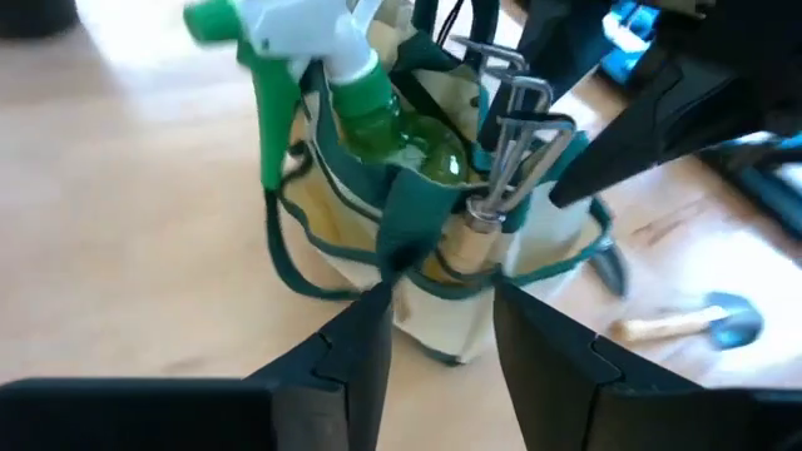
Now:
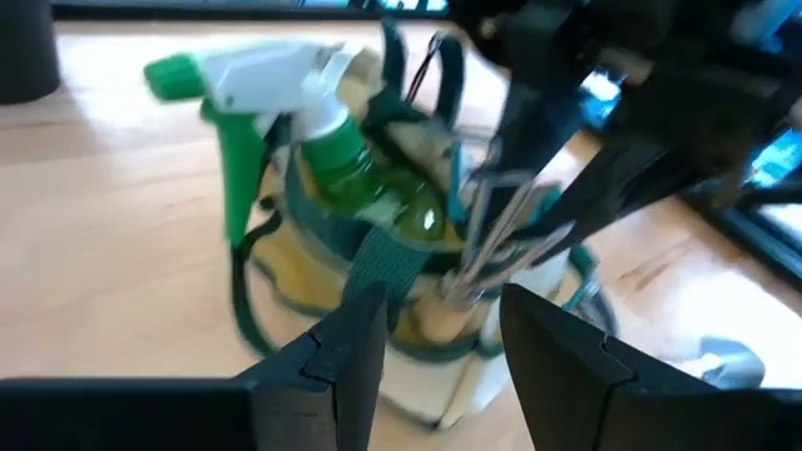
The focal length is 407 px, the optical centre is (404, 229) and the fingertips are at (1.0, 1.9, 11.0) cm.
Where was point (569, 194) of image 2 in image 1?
[603, 139]
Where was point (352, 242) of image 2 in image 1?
[380, 188]
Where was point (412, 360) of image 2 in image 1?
[435, 296]
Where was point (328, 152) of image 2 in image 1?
[358, 98]
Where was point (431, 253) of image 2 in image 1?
[458, 196]
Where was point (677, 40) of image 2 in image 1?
out of view
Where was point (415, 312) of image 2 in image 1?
[441, 250]
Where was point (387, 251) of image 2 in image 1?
[414, 197]
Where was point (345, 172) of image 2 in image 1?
[373, 118]
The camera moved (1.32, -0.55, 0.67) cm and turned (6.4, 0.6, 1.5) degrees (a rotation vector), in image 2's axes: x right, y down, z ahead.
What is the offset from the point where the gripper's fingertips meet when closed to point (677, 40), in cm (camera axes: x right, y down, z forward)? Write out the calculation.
In image 1: out of view, so can't triangulate
Estimated depth ~ 13.4 cm
Right of the camera = (x - centre x) * depth / focal length = (677 - 404) * 13.4 / 407 = 9.0 cm
Down from the camera = (y - centre y) * depth / focal length = (40 - 229) * 13.4 / 407 = -6.2 cm
Offset = (right, down, depth) - fingertips = (9.0, -6.2, 13.4) - (1.0, 1.9, 11.0) = (8.0, -8.1, 2.4) cm
Between the fingers? no
